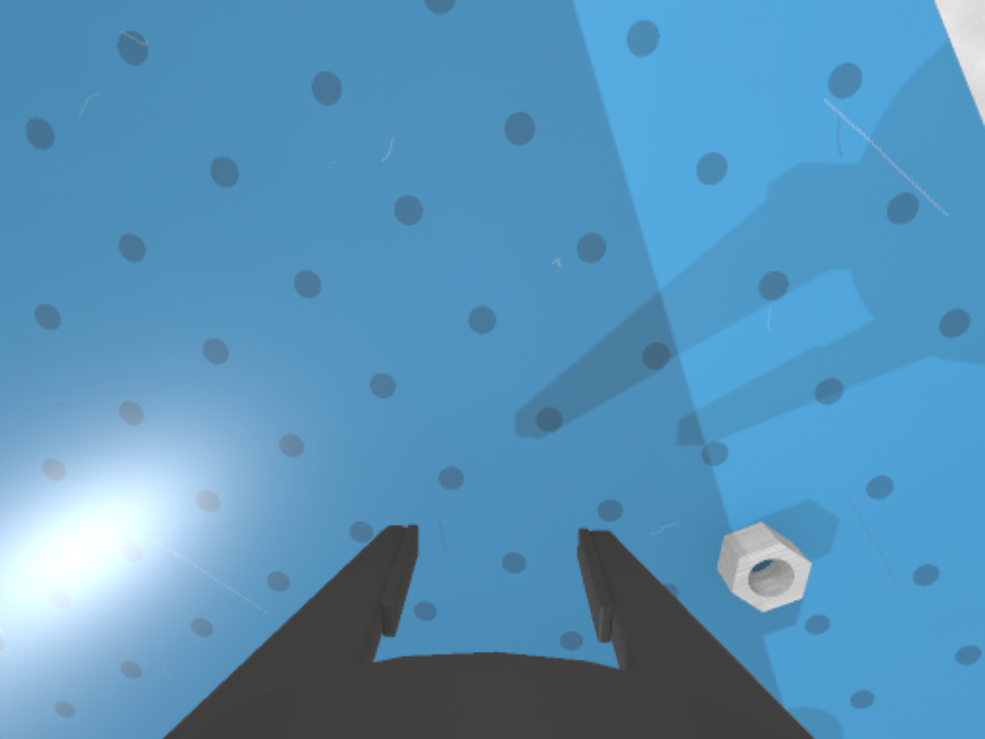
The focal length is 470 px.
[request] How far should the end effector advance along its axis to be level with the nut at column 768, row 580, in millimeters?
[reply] Approximately 19mm
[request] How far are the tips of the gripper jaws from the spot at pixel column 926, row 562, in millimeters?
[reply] Approximately 128mm
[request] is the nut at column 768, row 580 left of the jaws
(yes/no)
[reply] No
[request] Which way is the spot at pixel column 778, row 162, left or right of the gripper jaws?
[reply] Right
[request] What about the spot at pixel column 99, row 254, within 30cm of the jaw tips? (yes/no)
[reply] Yes
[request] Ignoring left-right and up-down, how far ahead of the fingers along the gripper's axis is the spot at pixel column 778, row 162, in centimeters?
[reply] Approximately 2.2cm
